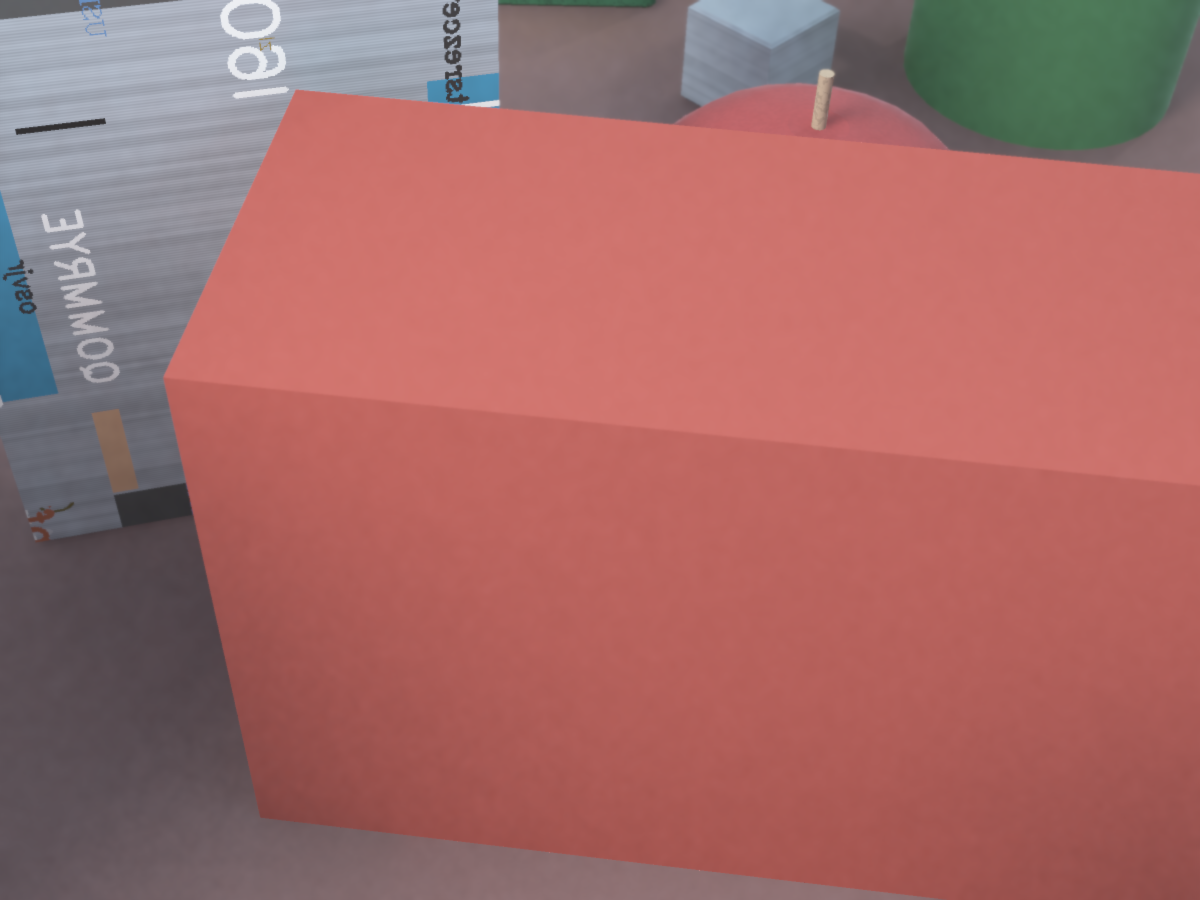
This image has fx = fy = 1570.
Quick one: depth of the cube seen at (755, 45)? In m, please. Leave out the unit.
0.366

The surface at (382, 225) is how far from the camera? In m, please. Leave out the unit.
0.200

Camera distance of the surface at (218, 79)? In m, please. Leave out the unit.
0.228

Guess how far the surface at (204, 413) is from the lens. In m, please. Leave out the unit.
0.182

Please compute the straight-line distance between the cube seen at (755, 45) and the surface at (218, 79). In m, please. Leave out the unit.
0.170

